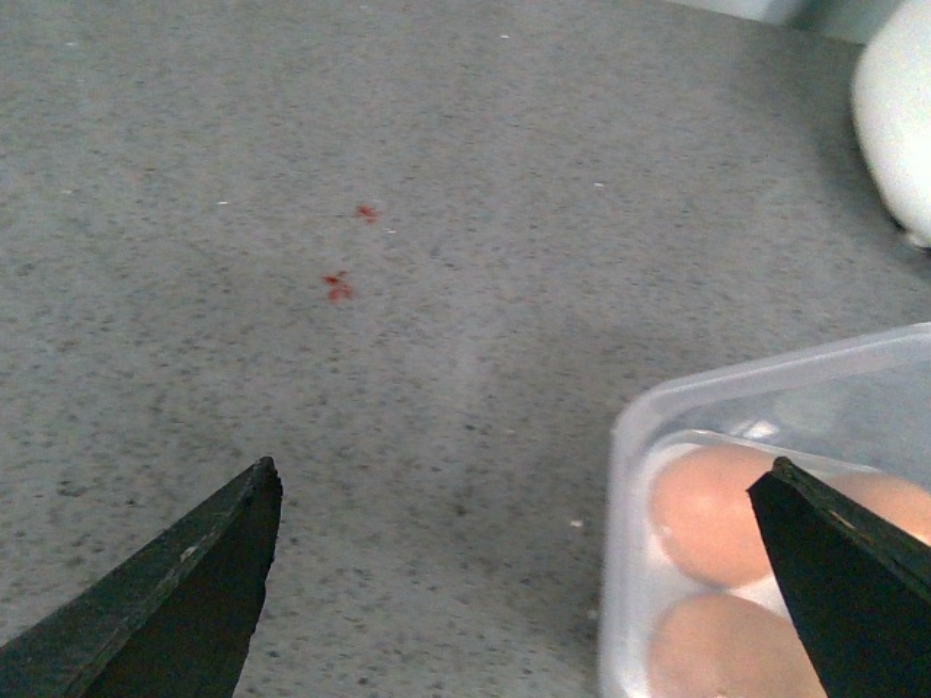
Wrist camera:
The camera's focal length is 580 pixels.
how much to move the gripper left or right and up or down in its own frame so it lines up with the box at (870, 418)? The in-plane displacement from the gripper axis to the box at (870, 418) amounts to 16.9 cm to the right and 7.9 cm down.
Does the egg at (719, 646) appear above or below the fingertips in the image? The egg at (719, 646) appears below the fingertips in the image.
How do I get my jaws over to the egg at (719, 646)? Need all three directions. You'd move 5.3 cm to the right, 6.1 cm down and 0.8 cm forward.
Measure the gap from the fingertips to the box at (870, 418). The fingertips are 22.6 cm from the box.
